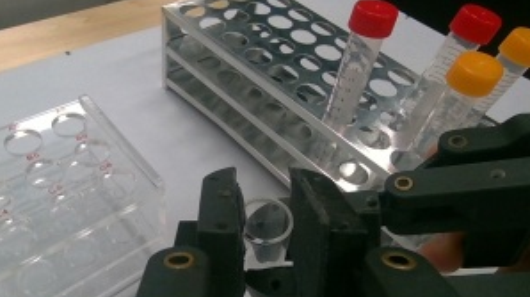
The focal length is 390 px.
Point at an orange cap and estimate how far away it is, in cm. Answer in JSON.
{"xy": [473, 75], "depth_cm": 17.2}
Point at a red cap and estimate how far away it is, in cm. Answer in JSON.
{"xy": [374, 13], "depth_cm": 17.8}
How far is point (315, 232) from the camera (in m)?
0.083
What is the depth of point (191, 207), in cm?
26.4
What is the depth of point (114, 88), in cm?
33.3
